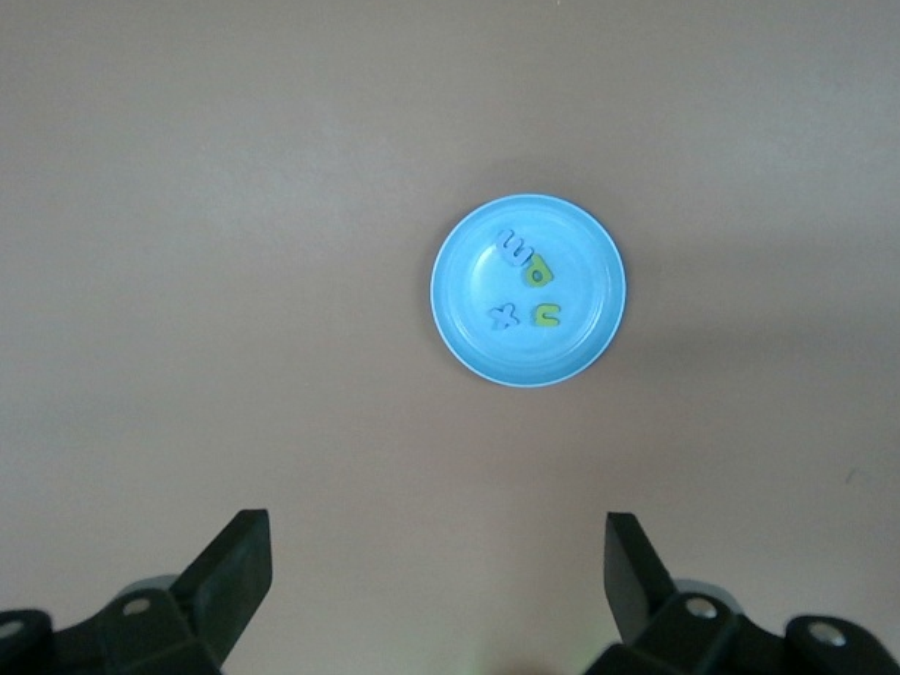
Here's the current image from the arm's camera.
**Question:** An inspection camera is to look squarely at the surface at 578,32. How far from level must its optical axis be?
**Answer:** roughly 90°

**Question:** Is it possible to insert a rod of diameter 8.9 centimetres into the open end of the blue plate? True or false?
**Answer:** true

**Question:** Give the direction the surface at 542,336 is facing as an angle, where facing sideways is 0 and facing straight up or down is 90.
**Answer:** roughly 89°

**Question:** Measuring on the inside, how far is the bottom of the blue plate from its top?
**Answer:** roughly 2.1 centimetres

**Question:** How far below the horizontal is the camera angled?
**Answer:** roughly 78°

